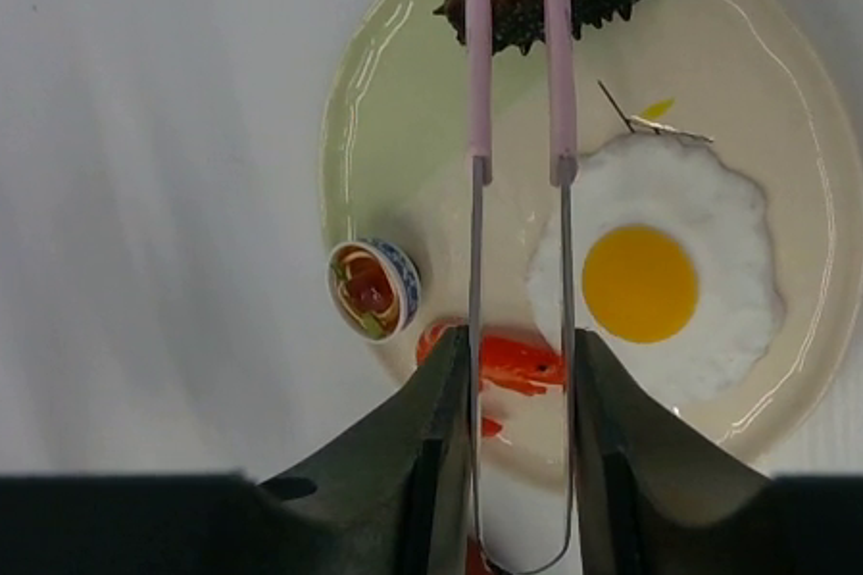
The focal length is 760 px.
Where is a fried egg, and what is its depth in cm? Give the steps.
Position in the image: (642, 281)
Endpoints: (671, 137), (683, 404)
Size in pixels = √((683 − 671)² + (404 − 137)²) = 267 px
Real size ≈ 8.9 cm
Distance = focal length × real size ÷ size in pixels = 760 × 8.9 ÷ 267 = 25.3 cm
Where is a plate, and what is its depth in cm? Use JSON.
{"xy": [813, 147], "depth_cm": 21.8}
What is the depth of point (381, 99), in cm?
28.9
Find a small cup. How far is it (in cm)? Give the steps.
Position in the image: (375, 287)
Endpoints: (354, 241), (399, 331)
Size in pixels = √((399 − 354)² + (331 − 241)²) = 101 px
Real size ≈ 3.8 cm
Distance = focal length × real size ÷ size in pixels = 760 × 3.8 ÷ 101 = 28.6 cm
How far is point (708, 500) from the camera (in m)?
0.068
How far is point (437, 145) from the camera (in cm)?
28.3
